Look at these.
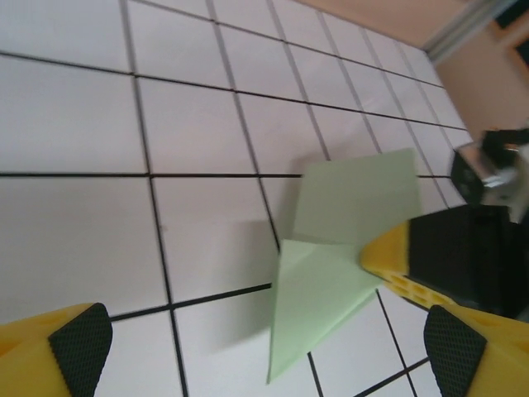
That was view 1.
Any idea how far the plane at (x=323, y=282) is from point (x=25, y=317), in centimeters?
17.6 cm

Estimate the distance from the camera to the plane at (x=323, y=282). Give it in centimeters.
21.6 cm

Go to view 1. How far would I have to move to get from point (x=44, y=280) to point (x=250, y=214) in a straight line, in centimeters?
15.5 cm

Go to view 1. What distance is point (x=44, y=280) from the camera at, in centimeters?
19.1 cm

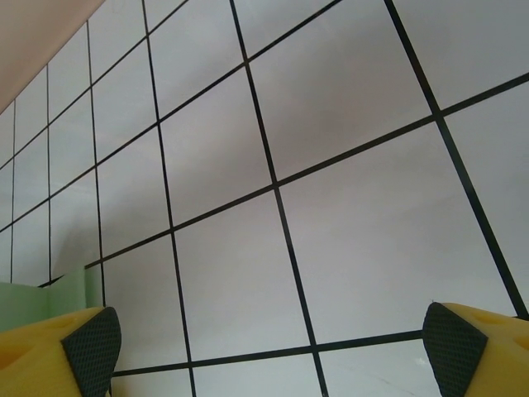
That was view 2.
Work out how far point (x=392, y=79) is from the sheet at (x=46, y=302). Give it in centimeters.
39.2 cm

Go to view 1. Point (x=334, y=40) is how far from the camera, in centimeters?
50.1 cm

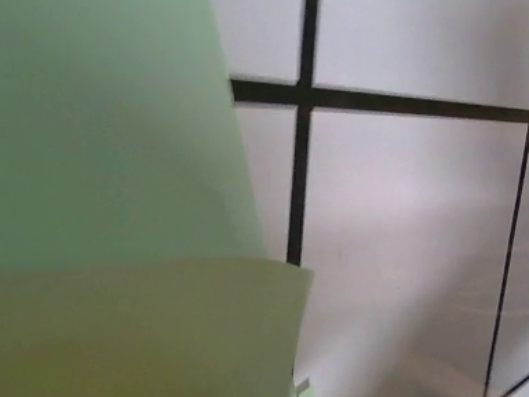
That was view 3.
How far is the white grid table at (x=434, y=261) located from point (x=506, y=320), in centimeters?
6.3 cm

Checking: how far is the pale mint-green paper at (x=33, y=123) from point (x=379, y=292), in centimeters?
8.2 cm

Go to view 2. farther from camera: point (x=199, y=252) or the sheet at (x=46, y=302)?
the sheet at (x=46, y=302)

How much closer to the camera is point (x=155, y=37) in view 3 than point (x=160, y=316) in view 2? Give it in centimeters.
18.0 cm

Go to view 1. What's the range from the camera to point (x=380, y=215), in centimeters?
25.4 cm

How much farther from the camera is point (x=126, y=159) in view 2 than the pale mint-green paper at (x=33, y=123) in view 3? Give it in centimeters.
24.4 cm

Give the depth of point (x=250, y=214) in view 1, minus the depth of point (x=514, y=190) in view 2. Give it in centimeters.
14.1 cm

